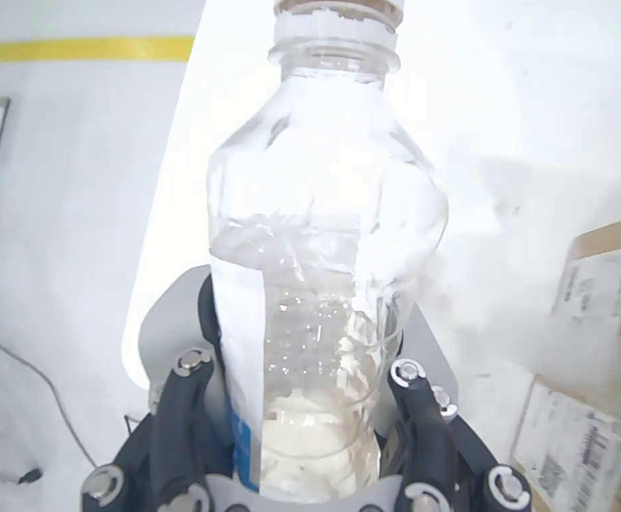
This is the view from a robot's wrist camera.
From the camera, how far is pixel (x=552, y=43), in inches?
12.9in.
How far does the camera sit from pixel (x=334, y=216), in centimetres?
7.5cm.
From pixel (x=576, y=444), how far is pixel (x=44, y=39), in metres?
2.058m.
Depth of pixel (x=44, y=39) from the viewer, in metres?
1.364m.
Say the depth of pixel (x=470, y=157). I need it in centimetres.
33.4cm.
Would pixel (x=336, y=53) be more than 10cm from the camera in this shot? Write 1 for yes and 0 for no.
0
